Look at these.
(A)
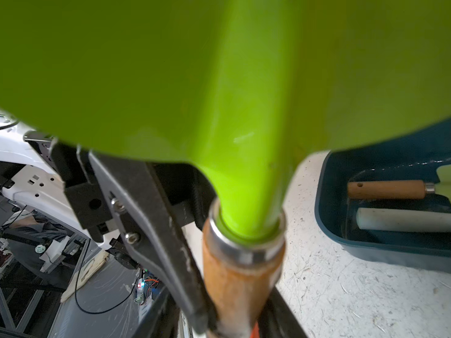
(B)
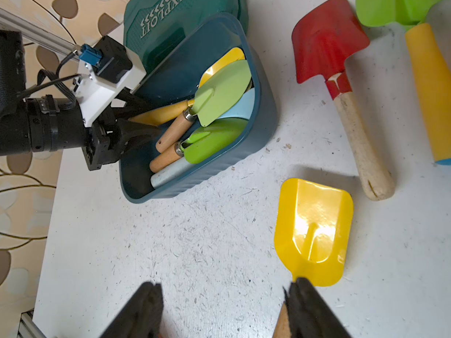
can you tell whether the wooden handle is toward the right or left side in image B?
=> Right
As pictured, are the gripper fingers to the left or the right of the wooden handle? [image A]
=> Left
